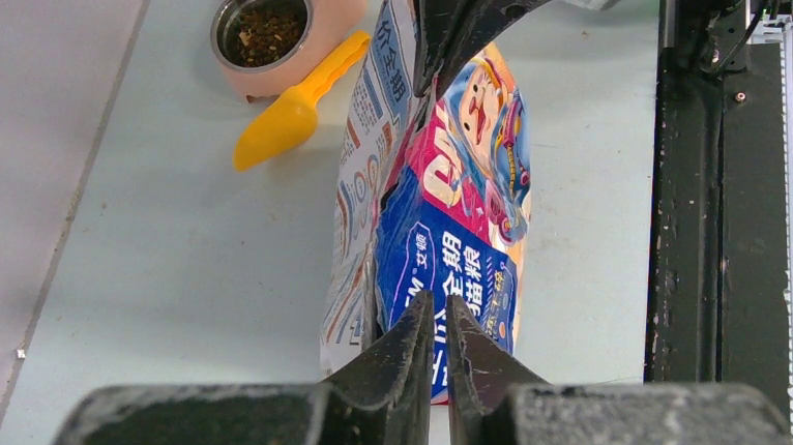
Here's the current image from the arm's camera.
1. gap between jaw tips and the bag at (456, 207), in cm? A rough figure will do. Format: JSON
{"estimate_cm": 10}
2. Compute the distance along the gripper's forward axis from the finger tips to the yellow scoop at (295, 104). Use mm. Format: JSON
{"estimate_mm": 370}
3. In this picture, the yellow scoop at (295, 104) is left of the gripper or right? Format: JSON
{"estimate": "left"}
